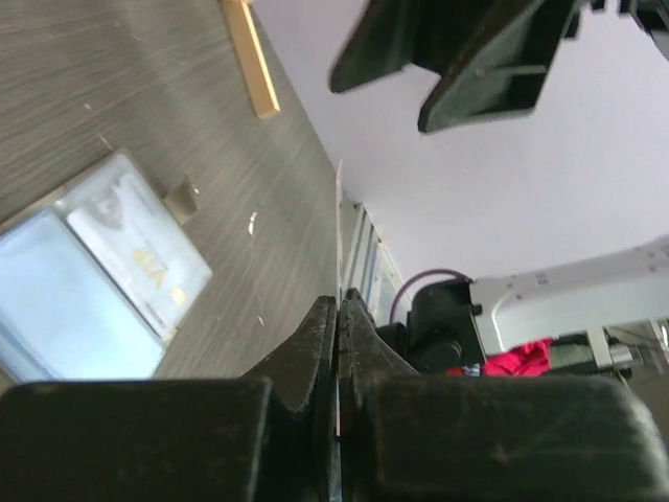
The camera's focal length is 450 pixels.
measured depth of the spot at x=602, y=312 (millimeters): 391
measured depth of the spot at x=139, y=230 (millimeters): 263
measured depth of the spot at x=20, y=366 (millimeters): 182
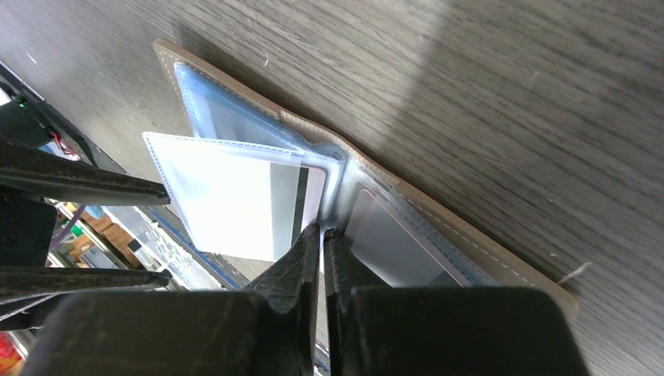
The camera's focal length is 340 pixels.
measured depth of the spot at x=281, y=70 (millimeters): 105
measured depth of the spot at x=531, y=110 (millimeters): 66
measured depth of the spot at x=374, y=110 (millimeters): 92
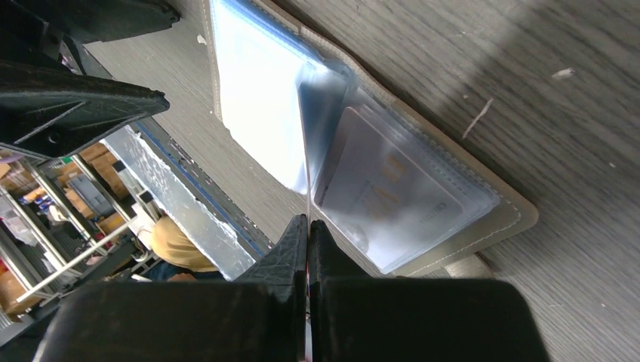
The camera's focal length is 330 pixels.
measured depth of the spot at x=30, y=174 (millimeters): 3542
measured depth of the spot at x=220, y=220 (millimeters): 424
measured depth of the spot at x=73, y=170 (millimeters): 3658
